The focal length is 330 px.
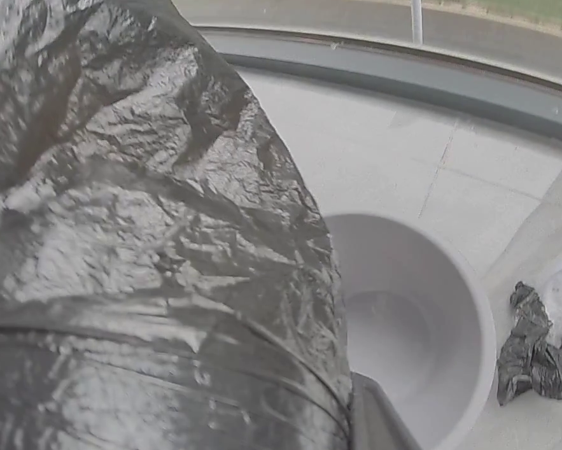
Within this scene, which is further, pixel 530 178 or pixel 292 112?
pixel 292 112

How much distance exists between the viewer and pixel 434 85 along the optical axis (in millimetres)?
513

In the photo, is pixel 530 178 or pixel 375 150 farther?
pixel 375 150

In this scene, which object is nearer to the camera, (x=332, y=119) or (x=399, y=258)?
(x=399, y=258)

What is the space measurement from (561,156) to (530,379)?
1.222 feet

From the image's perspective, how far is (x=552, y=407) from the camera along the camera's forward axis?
32.2 centimetres

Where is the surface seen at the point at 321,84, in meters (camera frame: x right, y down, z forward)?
(0.079, -0.298, 0.665)

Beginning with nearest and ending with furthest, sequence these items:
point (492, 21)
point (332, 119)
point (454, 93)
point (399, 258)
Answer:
1. point (399, 258)
2. point (492, 21)
3. point (454, 93)
4. point (332, 119)

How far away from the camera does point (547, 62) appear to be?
1.308ft

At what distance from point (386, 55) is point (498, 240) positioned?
16.00 inches

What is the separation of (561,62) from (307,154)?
482mm

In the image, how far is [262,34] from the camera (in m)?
0.73

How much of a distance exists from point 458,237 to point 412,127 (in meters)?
0.22

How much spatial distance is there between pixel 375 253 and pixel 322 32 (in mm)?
540

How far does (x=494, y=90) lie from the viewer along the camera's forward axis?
46.5 centimetres

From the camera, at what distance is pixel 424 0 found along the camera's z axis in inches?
17.55

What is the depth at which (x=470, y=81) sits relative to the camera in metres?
0.49

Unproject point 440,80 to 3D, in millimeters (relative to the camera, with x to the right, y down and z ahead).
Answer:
(279, -258, 510)

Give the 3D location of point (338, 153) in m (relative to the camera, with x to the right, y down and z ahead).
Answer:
(0.103, -0.129, 0.587)

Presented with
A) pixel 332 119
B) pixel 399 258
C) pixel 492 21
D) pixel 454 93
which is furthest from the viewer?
pixel 332 119

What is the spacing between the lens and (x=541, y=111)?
420mm

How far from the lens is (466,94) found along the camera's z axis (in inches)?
19.02

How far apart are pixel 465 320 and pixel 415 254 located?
7.5cm
